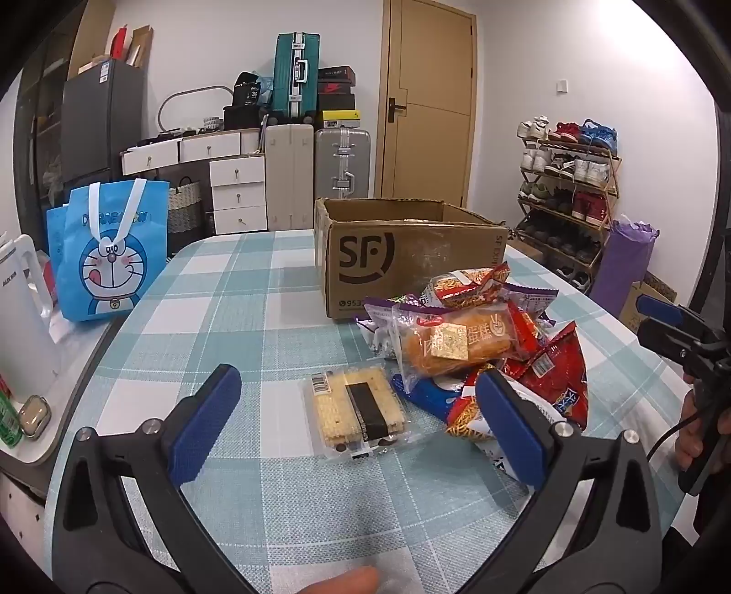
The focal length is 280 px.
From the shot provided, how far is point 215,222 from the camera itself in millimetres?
1664

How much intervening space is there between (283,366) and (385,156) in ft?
7.70

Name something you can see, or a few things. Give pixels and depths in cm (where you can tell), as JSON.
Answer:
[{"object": "open SF cardboard box", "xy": [407, 255], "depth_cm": 27.4}, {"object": "dark band", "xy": [359, 411]}, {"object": "clear wrapper", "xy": [451, 345]}, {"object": "blue Doraemon tote", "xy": [108, 255]}, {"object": "shoe rack", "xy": [566, 192], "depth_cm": 135.4}, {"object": "white kettle", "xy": [23, 311]}]

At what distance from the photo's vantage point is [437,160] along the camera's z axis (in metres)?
2.38

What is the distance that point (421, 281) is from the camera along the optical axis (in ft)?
0.96

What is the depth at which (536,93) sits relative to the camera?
58.48 inches

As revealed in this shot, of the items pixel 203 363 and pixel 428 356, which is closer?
pixel 428 356

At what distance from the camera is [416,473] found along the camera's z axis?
0.15 meters

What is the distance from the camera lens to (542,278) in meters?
0.43

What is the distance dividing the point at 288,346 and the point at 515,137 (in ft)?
8.23

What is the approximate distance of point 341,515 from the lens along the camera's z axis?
0.13 m

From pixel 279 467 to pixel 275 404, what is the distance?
0.188ft

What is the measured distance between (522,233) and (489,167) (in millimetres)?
997

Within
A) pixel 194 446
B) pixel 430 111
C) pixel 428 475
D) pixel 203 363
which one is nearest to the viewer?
pixel 194 446

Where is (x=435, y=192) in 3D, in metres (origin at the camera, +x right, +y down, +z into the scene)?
(0.750, -0.893, 2.533)

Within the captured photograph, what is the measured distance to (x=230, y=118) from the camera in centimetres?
141.3

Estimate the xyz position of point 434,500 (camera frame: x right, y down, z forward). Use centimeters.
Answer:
(4.9, 13.5, 13.4)

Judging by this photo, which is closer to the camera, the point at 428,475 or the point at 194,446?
the point at 194,446
